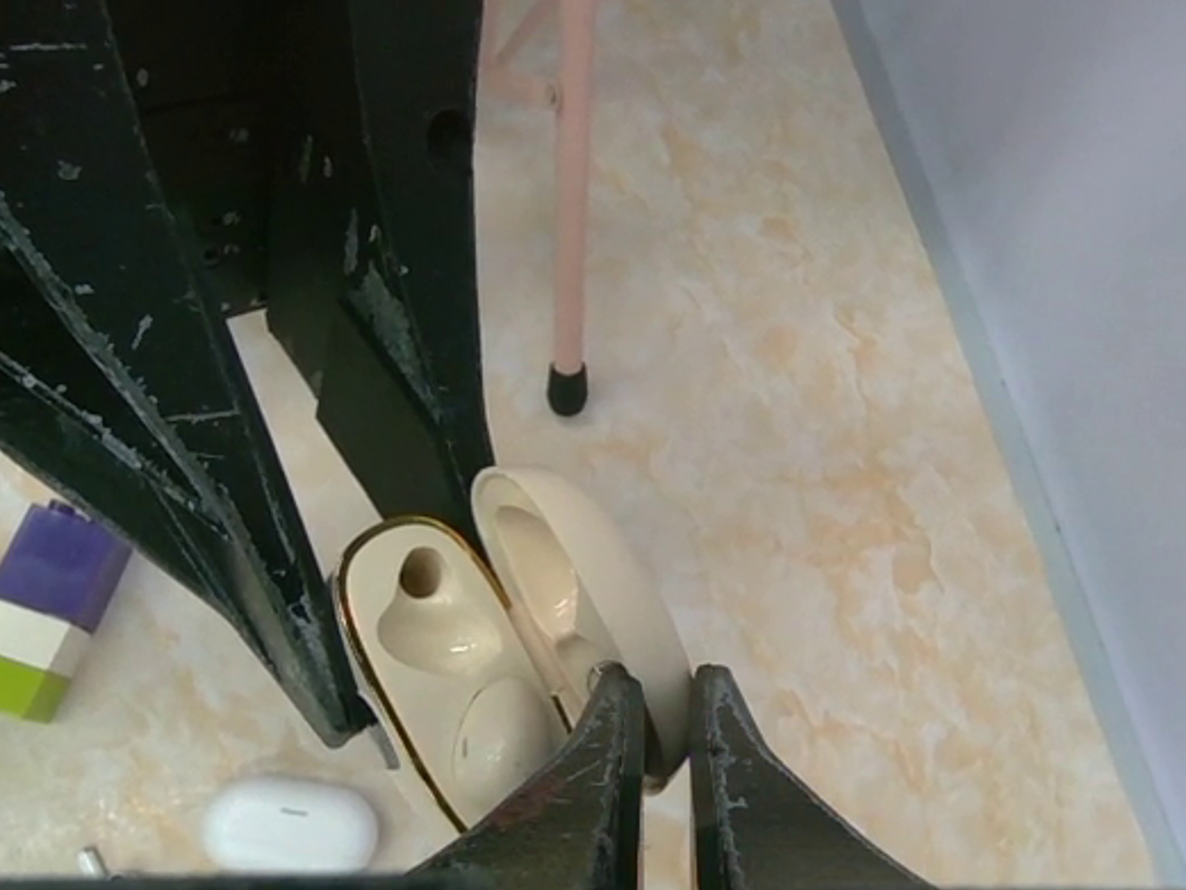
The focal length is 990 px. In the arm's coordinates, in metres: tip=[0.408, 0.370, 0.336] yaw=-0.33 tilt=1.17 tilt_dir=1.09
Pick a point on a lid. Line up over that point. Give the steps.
Lid: pixel (590, 611)
Where the gripper would land: (445, 777)
Offset right in the image ~ -0.017 m, after correcting for the viewing angle (in raw pixels, the point is right of the landing spot)
Offset up in the image ~ 0.008 m
Image right, in the arm's axes = (cos(yaw), sin(yaw)) = (cos(-0.33), sin(-0.33)) = (0.946, -0.324)
Image up, in the arm's axes = (-sin(yaw), cos(yaw)) = (0.324, 0.946)
Move = offset right * image right + offset up * image up = -0.017 * (0.946, -0.324) + 0.008 * (0.324, 0.946) = (-0.013, 0.013) m
Goal = tip + move = (0.408, 0.370) + (-0.013, 0.013) = (0.395, 0.383) m
Distance to move = sqrt((-0.013)**2 + 0.013**2) = 0.018 m
Lined up already (within 0.02 m)? 0.018 < 0.02, so yes
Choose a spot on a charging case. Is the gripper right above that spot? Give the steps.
Charging case: pixel (483, 636)
Where the gripper would land: (445, 777)
Offset right in the image ~ -0.028 m, after correcting for the viewing angle (in raw pixels, the point is right of the landing spot)
Offset up in the image ~ 0.007 m
Image right, in the arm's axes = (cos(yaw), sin(yaw)) = (cos(-0.33), sin(-0.33)) = (0.946, -0.324)
Image up, in the arm's axes = (-sin(yaw), cos(yaw)) = (0.324, 0.946)
Move = offset right * image right + offset up * image up = -0.028 * (0.946, -0.324) + 0.007 * (0.324, 0.946) = (-0.024, 0.016) m
Goal = tip + move = (0.408, 0.370) + (-0.024, 0.016) = (0.384, 0.386) m
Distance to move = sqrt((-0.024)**2 + 0.016**2) = 0.029 m
Lined up (within 0.02 m)? 0.029 >= 0.02, so no
